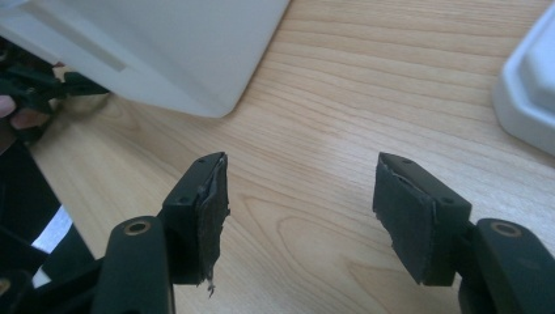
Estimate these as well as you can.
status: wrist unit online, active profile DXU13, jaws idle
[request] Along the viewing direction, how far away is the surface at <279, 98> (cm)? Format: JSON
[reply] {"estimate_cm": 18.7}
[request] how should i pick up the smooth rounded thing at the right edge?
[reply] move the open jaws over to it first, then close them gently so it doesn't slip.
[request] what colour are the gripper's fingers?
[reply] black
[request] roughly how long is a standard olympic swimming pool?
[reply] it's 50 metres long.
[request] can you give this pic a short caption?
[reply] gripper over a tabletop
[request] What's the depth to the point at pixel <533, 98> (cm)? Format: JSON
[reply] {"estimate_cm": 10.2}
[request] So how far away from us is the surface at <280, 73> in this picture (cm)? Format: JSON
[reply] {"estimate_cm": 19.5}
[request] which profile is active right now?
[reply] DXU13
